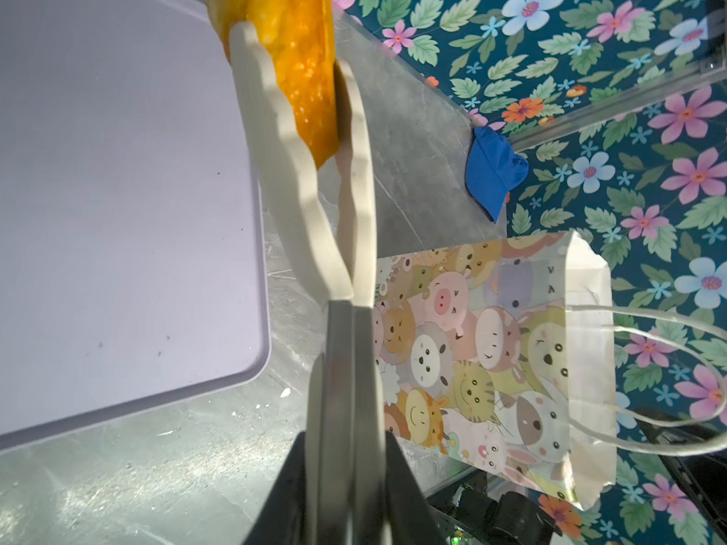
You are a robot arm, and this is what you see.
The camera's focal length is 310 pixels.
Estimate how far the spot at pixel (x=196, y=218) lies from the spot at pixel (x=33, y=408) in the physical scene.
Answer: About 190 mm
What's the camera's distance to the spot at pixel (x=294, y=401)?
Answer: About 370 mm
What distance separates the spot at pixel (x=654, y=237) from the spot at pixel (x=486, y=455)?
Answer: About 658 mm
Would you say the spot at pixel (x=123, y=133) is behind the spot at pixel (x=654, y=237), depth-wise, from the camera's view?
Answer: No
